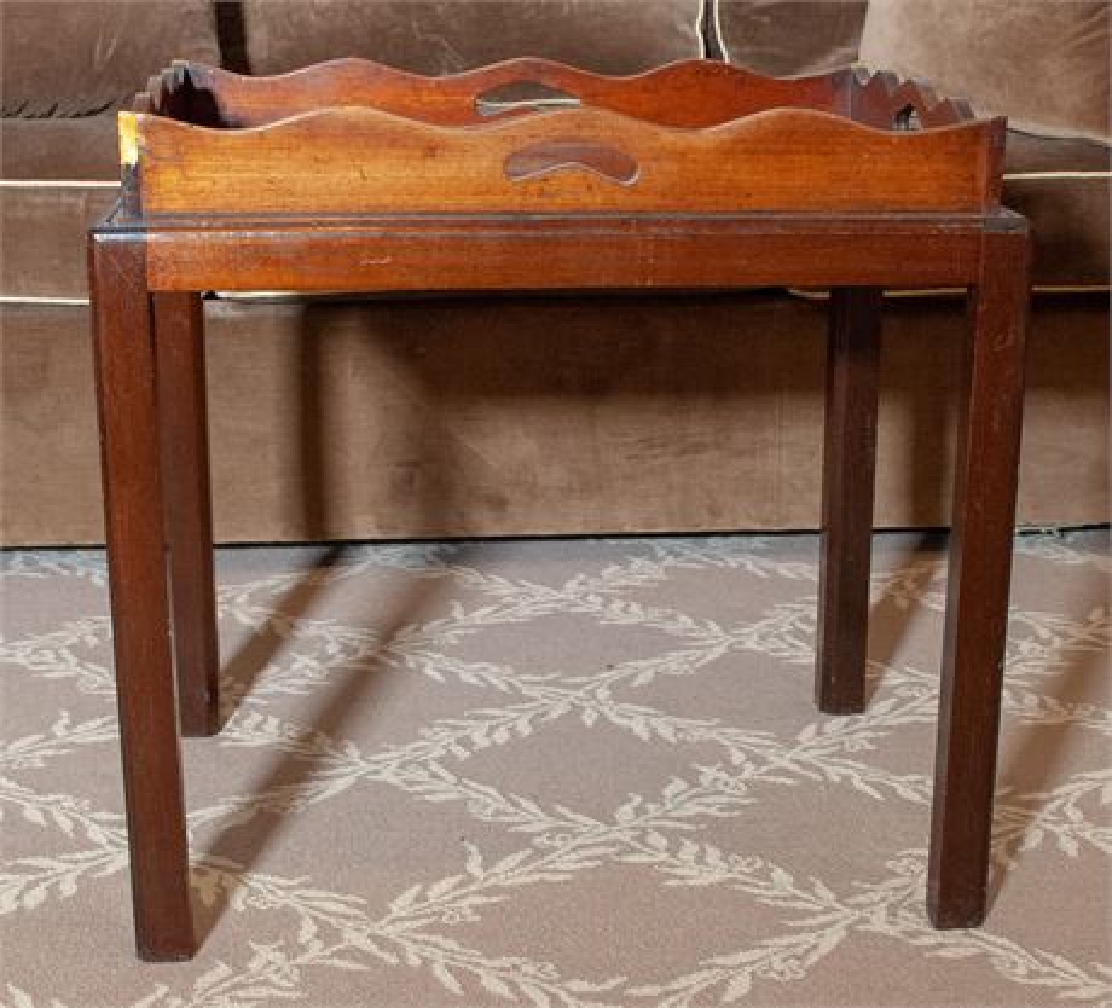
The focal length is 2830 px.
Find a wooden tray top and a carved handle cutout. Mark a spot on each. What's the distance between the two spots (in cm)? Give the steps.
Wooden tray top: pixel (554, 146), depth: about 191.9 cm
Carved handle cutout: pixel (571, 160), depth: about 210.6 cm
Gap in the image plane: about 1.8 cm
Depth gap = 210.6 - 191.9 = 18.7 cm
Total distance = sqrt(gap in the image plane^2 + depth gap^2) = sqrt(1.8^2 + 18.7^2) = 18.8 cm
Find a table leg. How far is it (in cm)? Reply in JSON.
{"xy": [141, 598], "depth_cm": 190.0}
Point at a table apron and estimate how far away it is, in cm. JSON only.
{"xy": [557, 257], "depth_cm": 186.3}
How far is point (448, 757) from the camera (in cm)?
230.1
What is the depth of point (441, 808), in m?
2.20
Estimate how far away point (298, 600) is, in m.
2.69
